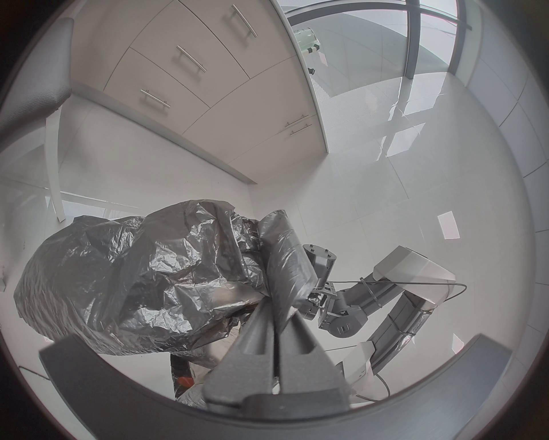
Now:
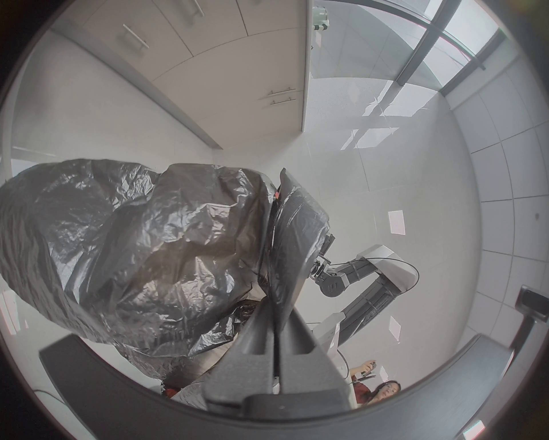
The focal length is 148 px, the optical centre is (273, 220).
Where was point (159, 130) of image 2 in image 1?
[196, 175]
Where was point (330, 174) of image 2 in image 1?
[364, 189]
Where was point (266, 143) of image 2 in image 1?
[296, 171]
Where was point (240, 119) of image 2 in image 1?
[266, 155]
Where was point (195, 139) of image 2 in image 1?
[230, 178]
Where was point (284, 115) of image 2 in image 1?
[306, 142]
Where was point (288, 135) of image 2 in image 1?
[314, 159]
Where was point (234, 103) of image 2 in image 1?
[257, 141]
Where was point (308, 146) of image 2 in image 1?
[336, 166]
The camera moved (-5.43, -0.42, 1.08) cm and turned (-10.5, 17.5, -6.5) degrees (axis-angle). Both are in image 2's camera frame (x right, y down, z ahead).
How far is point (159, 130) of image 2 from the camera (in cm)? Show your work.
In image 1: (196, 175)
Lens distortion: too large to triangulate
Estimated depth ≈ 57.4 cm
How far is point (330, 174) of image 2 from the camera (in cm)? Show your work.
In image 1: (364, 189)
Lens distortion: too large to triangulate
Estimated depth ≈ 103.5 cm
